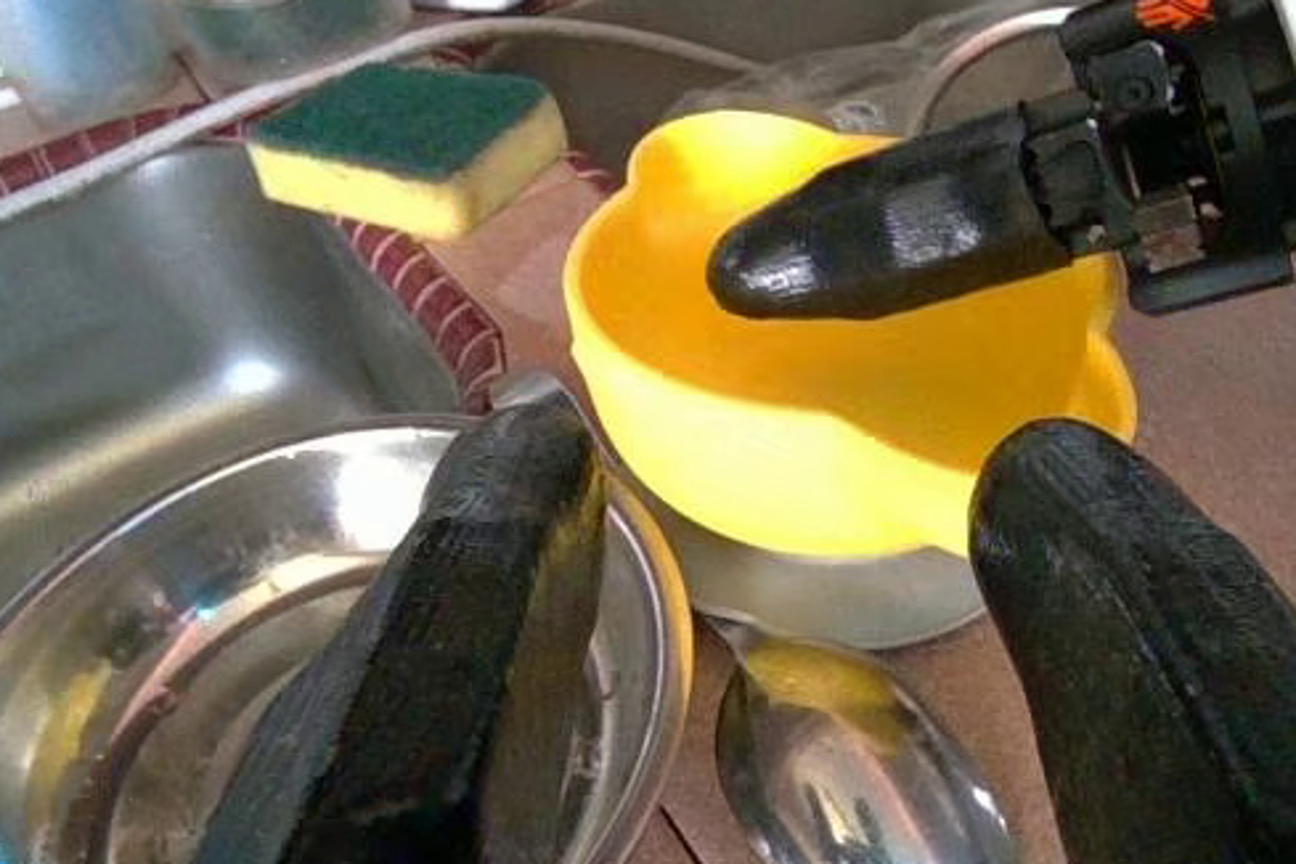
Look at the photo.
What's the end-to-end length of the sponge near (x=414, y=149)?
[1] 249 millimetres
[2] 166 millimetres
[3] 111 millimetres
[3] 111 millimetres
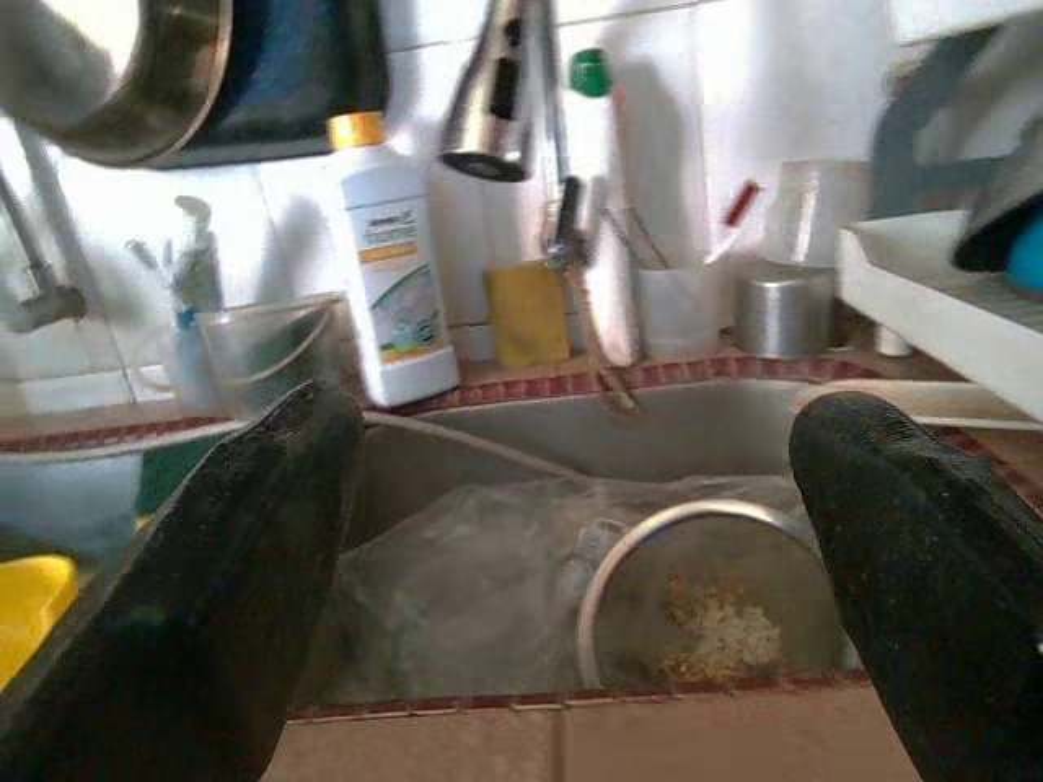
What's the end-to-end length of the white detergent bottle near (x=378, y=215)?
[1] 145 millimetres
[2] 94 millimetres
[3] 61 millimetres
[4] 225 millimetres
[4] 225 millimetres
